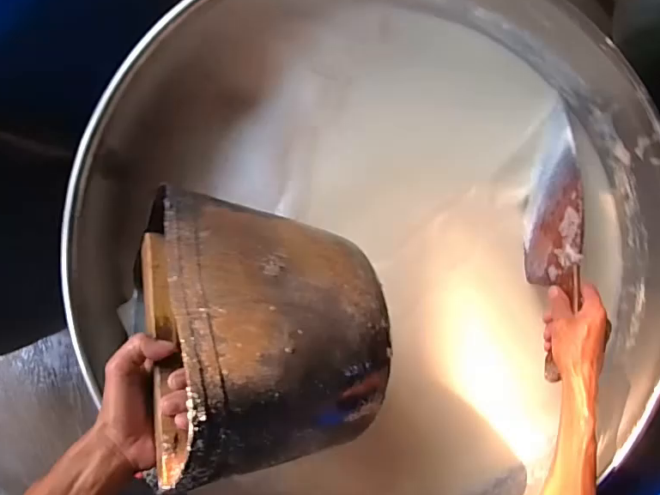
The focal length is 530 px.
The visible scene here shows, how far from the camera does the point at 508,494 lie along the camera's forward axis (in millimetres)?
678

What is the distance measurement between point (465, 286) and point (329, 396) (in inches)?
15.39

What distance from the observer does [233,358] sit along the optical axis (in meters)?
0.383

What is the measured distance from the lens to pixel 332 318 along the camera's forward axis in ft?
1.470

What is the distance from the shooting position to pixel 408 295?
2.475ft

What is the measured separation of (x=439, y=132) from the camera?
0.754 metres

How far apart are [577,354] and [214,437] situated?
422mm

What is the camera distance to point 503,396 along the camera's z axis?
29.17 inches

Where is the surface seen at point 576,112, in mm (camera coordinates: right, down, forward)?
(403, -216, 758)

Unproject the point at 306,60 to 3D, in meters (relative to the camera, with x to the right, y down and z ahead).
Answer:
(-0.026, -0.273, 0.733)

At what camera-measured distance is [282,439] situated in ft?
1.343

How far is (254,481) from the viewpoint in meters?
0.715

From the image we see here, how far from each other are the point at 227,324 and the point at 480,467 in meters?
0.543

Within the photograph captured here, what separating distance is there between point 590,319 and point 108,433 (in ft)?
1.743

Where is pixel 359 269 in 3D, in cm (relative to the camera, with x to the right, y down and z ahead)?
(2.8, 2.0, 49.9)

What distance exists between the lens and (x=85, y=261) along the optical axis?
0.583 metres
